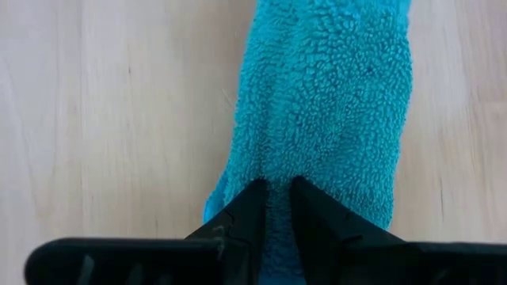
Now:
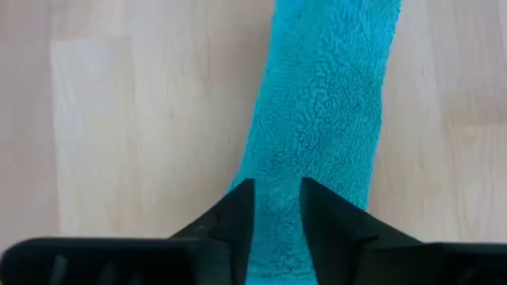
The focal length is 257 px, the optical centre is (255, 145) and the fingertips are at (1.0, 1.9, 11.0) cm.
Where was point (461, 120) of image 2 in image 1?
[489, 94]
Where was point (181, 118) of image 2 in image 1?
[143, 79]
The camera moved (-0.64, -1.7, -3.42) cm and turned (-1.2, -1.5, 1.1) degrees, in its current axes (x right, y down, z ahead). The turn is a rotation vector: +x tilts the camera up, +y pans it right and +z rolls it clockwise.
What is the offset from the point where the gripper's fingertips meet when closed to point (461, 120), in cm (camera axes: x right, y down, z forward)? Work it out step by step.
Same point in image 1: (489, 94)
Lens distortion: small
With the camera's turn undone = (489, 94) rotated by (1.2, 1.5, -1.1) degrees = (502, 82)
Shift in x = 502 - 461 = 41 px
Pixels from centre = 502 - 255 = 247 px
Depth = (focal length * move right - pixels from centre * move ahead) / shift = (257 * (-0.64) - 247 * (-3.42)) / 41 = (-164.48 - (-844.74)) / 41 = 680.26 / 41 = 16.6 cm
Right of the camera ~ 13.5 cm
Down from the camera ~ -1.6 cm
From the fingertips = (right, down, depth) - fingertips = (13.5, -1.6, 16.6) - (1.0, 1.9, 11.0) = (12.5, -3.5, 5.6) cm
Between the fingers? no
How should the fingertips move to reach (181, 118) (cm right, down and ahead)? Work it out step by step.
Same point in image 1: (143, 79)
Lens distortion: small
With the camera's turn undone = (143, 79) rotated by (1.2, 1.5, -1.1) degrees = (149, 76)
Shift in y = 76 - 118 = -42 px
Pixels from centre = 76 - 145 = -69 px
Depth = (focal length * move down - pixels from centre * move ahead) / shift = (257 * (-1.7) - (-69) * (-3.42)) / (-42) = (-436.9 - 235.98) / (-42) = -672.88 / (-42) = 16.0 cm
Right of the camera = (x - centre x) * depth / focal length = (181 - 255) * 16.0 / 257 = -4.6 cm
Down from the camera = (y - centre y) * depth / focal length = (118 - 145) * 16.0 / 257 = -1.7 cm
From the fingertips = (right, down, depth) - fingertips = (-4.6, -1.7, 16.0) - (1.0, 1.9, 11.0) = (-5.6, -3.6, 5.0) cm
Between the fingers? no
